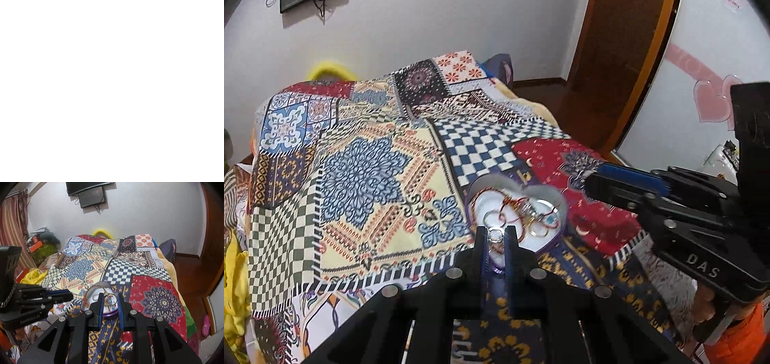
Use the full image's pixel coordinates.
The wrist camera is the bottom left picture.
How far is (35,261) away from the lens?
1322mm

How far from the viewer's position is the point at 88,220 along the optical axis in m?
1.166

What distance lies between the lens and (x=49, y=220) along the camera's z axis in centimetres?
116.8

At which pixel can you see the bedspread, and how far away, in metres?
(154, 297), 0.193 metres

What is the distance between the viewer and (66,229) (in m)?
1.302

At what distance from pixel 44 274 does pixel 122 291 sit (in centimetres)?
66.1

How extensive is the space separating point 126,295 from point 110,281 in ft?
0.259

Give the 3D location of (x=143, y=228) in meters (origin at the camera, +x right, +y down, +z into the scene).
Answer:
(0.520, -0.715, 1.118)

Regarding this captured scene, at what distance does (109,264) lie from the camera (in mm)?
326

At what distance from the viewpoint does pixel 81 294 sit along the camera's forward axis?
253mm

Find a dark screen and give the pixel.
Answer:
(92,197)

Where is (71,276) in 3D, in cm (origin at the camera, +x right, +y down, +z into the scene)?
(-14.3, 0.6, 31.1)

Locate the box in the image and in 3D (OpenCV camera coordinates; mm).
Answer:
[95,292], at (-36, 48, 221)

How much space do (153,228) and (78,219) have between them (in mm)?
1234

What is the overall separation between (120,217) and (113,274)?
116.6 centimetres

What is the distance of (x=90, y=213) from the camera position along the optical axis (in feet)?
3.580

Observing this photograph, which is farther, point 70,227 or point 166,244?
point 70,227

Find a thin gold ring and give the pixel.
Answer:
[110,299]

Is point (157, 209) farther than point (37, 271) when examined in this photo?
Yes

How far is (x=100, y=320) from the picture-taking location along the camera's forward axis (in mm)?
70

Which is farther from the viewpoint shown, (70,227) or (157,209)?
(70,227)
